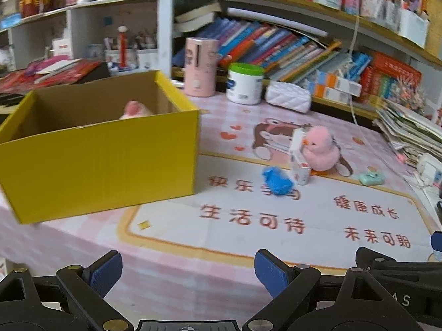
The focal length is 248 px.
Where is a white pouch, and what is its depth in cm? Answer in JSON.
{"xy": [287, 97], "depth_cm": 59.4}
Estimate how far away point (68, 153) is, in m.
0.23
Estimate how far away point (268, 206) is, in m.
0.32
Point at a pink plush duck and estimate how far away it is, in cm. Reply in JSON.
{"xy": [320, 150], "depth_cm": 35.0}
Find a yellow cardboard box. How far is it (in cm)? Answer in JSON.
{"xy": [95, 161], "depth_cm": 25.2}
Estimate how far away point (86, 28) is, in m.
0.79
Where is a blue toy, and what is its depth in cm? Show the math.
Location: (277, 181)
Edges: (269, 166), (287, 194)
Size in the image = sqrt((287 - 269)**2 + (194 - 166)**2) = 33 px
True size ~ 4.8 cm
Depth = focal length * true size / size in the image = 248 * 4.8 / 33 = 36.1 cm
